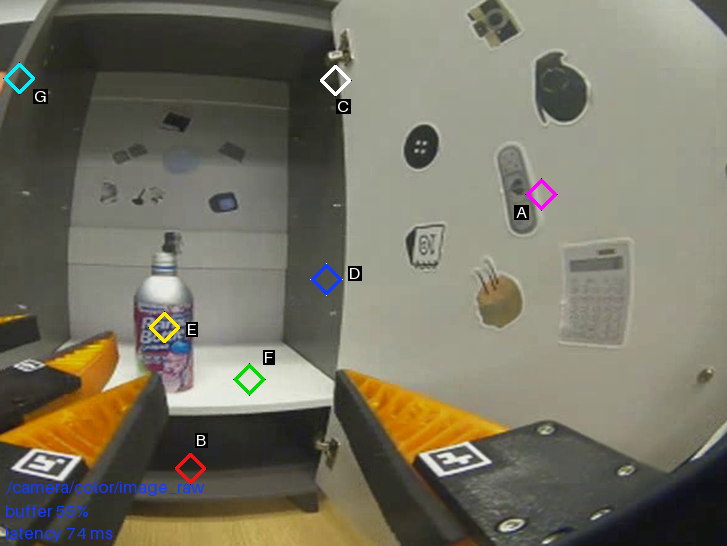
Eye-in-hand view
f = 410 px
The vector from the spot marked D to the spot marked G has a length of 45.0 centimeters.
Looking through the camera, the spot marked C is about 43.9 centimeters away.
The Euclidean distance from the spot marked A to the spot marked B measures 62.3 centimeters.
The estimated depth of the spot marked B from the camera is 51.5 centimeters.
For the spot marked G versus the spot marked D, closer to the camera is the spot marked G.
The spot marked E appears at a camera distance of 36.7 centimeters.
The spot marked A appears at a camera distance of 19.4 centimeters.
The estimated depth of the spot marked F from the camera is 47.9 centimeters.
